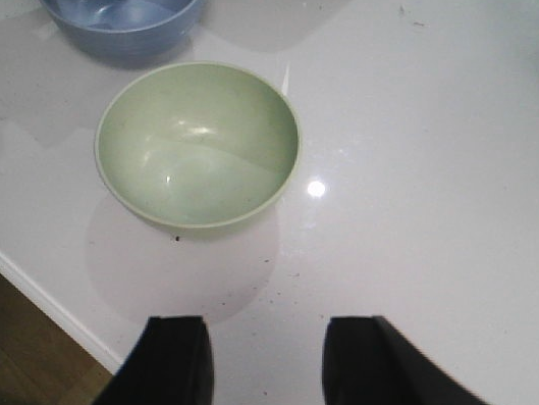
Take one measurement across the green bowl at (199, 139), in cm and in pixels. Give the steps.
Physical size ~ 12.9 cm
Edges: (96, 144), (298, 144)
Size in the image = 298 - 96 = 202 px
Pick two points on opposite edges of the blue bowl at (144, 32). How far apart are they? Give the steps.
Physical size ~ 10.3 cm
Edges: (57, 24), (194, 24)
Size in the image = 194 - 57 = 137 px
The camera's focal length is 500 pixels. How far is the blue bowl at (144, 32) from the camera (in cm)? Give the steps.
Distance from the camera = focal length * physical size / size in the image = 500 * 10.3 / 137 = 37.6 cm
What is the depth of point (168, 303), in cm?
33.4
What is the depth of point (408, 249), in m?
0.361
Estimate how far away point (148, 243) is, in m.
0.354
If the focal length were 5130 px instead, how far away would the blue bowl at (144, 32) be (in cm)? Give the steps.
Distance from the camera = focal length * physical size / size in the image = 5130 * 10.3 / 137 = 385.7 cm
